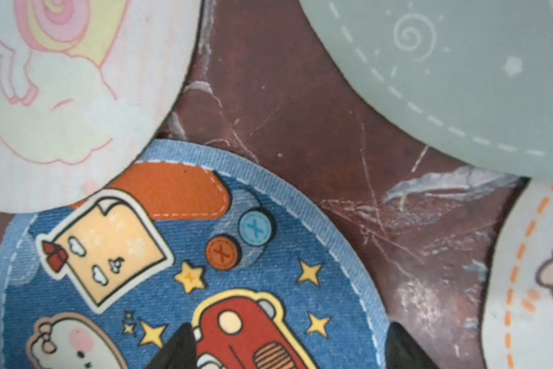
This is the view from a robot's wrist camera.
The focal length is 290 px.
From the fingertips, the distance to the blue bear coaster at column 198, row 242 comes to 5 centimeters.
